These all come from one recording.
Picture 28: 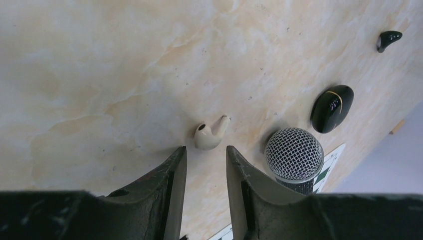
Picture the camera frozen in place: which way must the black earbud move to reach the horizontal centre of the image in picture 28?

Left.

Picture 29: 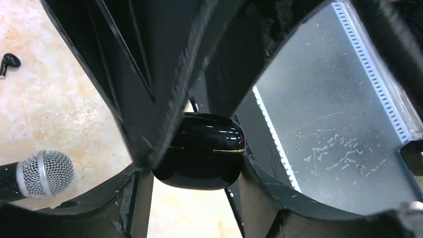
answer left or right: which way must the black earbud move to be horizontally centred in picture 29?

Right.

